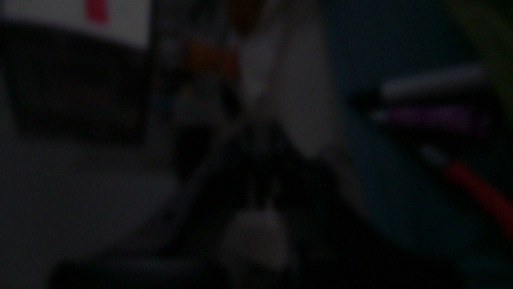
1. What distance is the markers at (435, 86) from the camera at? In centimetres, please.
17 cm
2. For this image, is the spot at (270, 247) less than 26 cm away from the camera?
No
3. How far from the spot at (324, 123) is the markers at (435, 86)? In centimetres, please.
13 cm
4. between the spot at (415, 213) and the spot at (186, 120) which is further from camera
The spot at (186, 120)
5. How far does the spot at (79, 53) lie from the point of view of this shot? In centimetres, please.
59 cm
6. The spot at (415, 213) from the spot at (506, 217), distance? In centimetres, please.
6 cm
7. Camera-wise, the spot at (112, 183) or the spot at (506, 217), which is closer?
The spot at (506, 217)
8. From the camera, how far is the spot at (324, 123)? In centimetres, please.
29 cm
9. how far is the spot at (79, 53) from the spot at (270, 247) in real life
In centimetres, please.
70 cm
